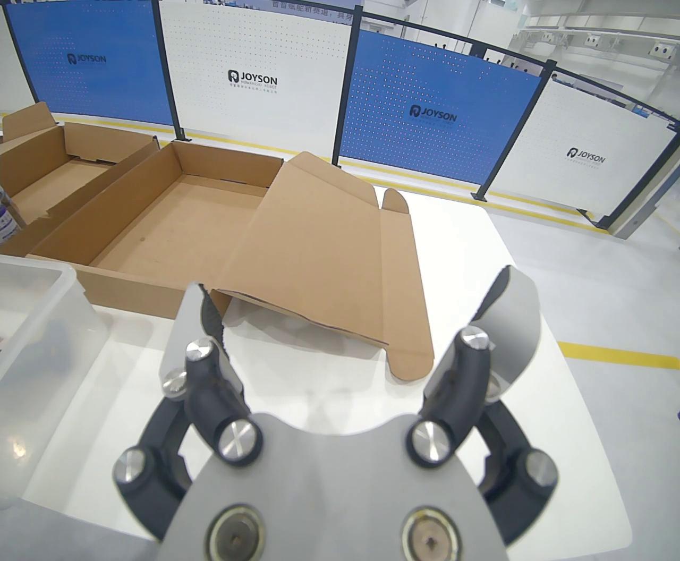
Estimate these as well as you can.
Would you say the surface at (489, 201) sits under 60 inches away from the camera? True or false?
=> false
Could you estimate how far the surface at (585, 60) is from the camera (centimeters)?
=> The surface at (585, 60) sits about 223.7 centimeters away.
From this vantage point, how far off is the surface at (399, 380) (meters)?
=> It's about 0.288 meters away.
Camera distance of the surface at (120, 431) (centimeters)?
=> Somewhere near 21.4 centimeters.
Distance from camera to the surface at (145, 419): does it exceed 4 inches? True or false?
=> true
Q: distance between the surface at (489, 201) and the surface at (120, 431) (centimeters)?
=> Best guess: 286.7 centimeters.
